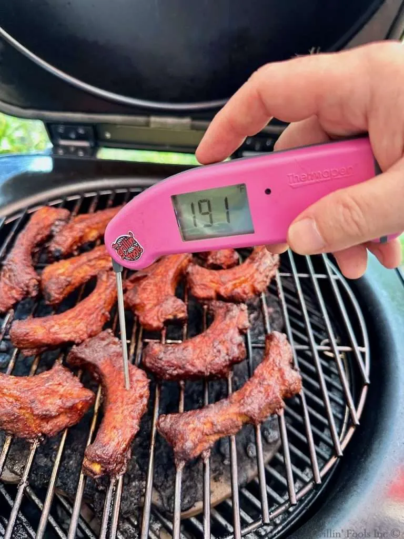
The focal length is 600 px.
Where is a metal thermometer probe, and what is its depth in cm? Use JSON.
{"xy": [121, 320], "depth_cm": 35.6}
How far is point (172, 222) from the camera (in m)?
0.320
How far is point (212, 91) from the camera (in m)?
0.474
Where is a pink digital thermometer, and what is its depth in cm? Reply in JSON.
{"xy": [234, 202], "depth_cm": 30.4}
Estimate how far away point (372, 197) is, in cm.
27.1
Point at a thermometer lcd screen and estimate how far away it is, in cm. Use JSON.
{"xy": [214, 212], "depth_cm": 31.1}
